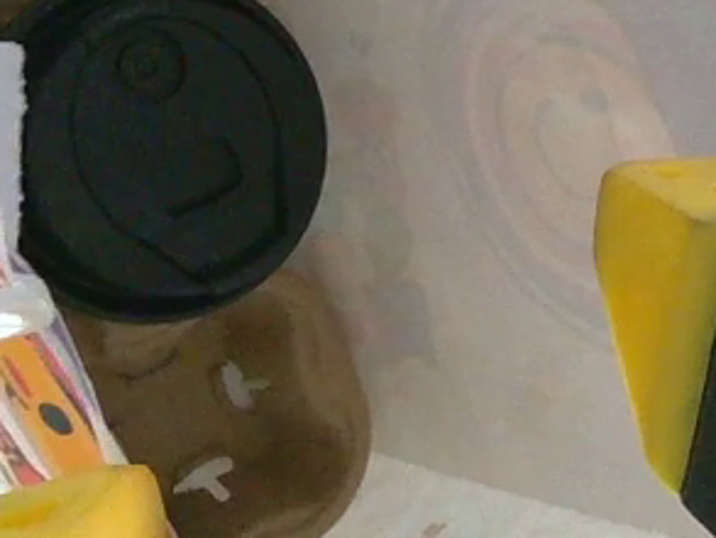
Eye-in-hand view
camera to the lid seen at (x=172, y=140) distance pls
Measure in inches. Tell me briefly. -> Close to 9 inches.
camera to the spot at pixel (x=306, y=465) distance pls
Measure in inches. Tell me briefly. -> Close to 14 inches.
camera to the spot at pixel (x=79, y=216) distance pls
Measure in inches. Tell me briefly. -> Close to 9 inches.
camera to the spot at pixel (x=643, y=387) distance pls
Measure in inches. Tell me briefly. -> Close to 4 inches.
